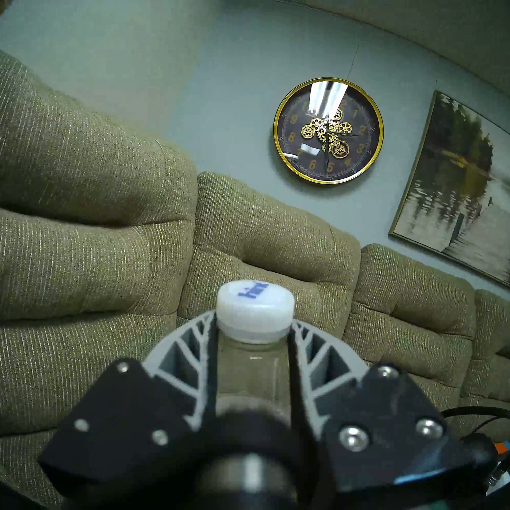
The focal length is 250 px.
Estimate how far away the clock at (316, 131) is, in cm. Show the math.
True size ≈ 59.4 cm
Edges: (273, 131), (383, 131)
Size in pixels = 383 - 273 = 110 px
Distance = focal length · true size / size in pixels = 250 · 59.4 / 110 = 135.0 cm
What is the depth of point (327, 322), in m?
0.915
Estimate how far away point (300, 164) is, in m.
1.359
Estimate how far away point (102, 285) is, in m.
0.486
